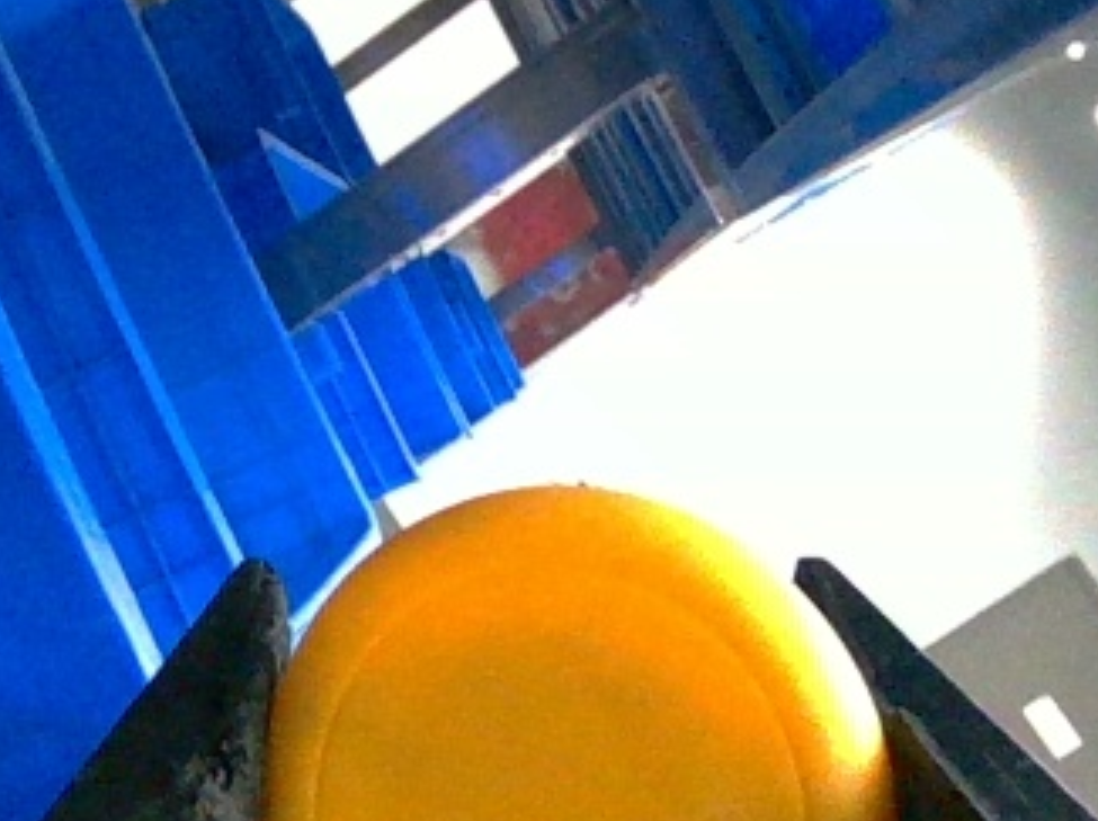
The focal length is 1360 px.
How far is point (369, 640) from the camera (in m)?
0.081
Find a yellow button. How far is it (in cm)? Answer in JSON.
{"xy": [582, 748], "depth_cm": 7.8}
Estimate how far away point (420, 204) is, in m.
0.970
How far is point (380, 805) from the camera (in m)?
0.078
